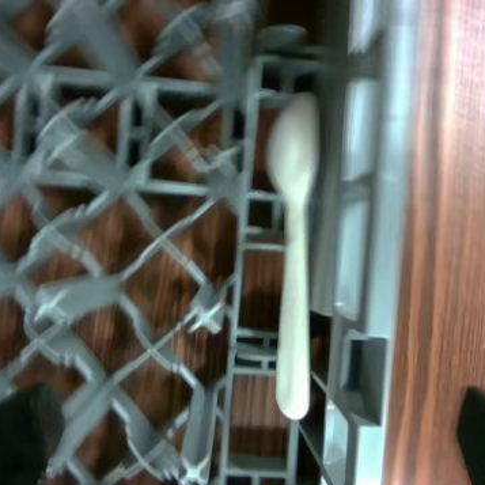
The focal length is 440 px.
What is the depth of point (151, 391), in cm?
23.0
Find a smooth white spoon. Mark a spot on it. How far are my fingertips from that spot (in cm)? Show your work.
Where the fingertips would meet: pixel (254, 405), depth ≈ 9.5 cm
Smooth white spoon: pixel (294, 140), depth ≈ 21.4 cm
Forward = object depth - fingertip depth = 21.4 - 9.5 = 11.9 cm
Right of the fingertips ≈ 1.9 cm
Down from the fingertips ≈ -8.5 cm
Distance = sqrt(forward^2 + right^2 + down^2) = sqrt(11.9^2 + 1.9^2 + (-8.5)^2) = 14.7 cm
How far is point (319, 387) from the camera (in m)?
0.213
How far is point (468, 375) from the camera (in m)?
0.249
